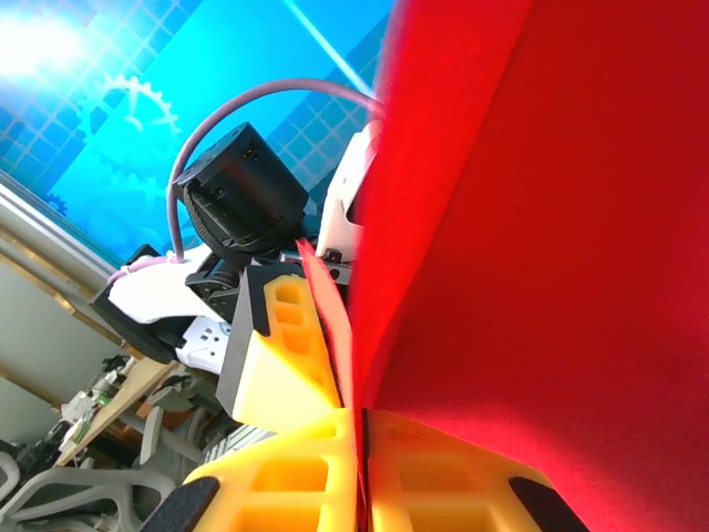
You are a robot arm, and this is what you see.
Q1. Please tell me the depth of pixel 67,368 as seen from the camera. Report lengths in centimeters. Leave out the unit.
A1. 259

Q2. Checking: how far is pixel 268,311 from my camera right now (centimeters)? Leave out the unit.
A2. 15

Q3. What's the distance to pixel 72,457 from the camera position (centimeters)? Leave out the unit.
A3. 218

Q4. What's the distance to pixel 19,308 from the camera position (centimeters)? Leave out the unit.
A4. 247

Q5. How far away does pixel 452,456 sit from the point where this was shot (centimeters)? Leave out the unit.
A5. 7

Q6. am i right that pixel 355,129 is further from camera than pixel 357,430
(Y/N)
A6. Y

